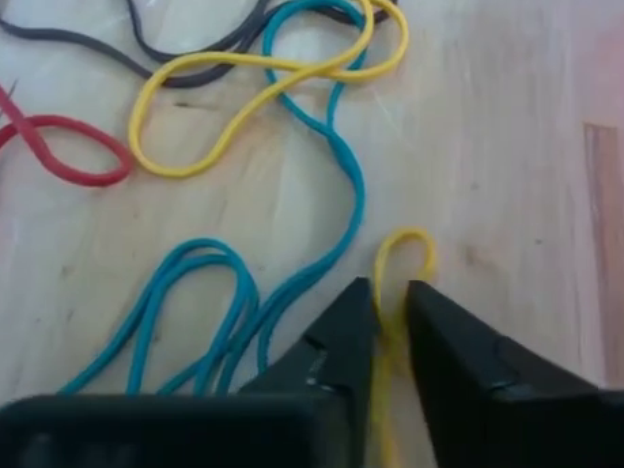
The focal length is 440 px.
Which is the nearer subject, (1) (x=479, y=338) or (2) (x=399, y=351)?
(1) (x=479, y=338)

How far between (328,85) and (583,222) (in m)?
0.078

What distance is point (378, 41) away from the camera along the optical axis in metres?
0.127

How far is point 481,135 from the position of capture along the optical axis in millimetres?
115

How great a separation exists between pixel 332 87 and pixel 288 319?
0.065 m

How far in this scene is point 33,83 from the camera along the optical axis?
0.132 metres

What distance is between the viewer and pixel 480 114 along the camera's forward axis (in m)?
0.117

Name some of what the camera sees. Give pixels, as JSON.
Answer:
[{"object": "yellow band", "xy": [399, 264]}]

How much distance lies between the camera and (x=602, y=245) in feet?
0.338

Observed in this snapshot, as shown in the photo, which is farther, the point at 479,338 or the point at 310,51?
the point at 310,51

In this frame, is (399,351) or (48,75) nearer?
(399,351)

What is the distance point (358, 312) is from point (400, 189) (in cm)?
4.1

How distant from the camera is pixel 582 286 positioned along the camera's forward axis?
10.0 centimetres

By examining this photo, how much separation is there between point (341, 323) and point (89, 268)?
0.230ft

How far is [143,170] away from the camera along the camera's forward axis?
12.2 centimetres

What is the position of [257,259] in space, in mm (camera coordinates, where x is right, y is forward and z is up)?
(-13, 113, -6)

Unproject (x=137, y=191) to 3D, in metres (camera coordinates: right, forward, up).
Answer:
(-0.045, 0.121, 0.011)

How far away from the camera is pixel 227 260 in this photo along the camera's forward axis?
11.2 cm
